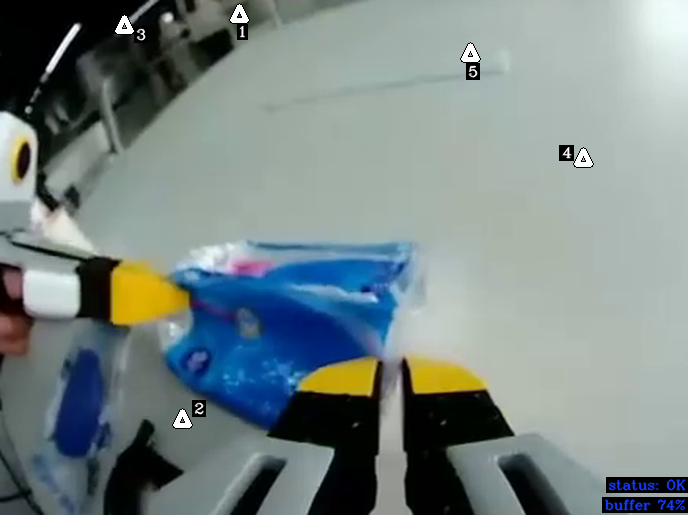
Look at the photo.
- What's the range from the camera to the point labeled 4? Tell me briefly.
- Roughly 16.4 centimetres.
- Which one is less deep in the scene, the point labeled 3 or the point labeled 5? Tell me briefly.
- The closer one is the point labeled 5.
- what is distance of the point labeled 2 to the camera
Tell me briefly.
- Around 16.6 centimetres.
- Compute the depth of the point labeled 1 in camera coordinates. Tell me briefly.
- It's about 213.0 centimetres away.
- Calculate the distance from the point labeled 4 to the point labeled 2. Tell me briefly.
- About 29.4 centimetres.
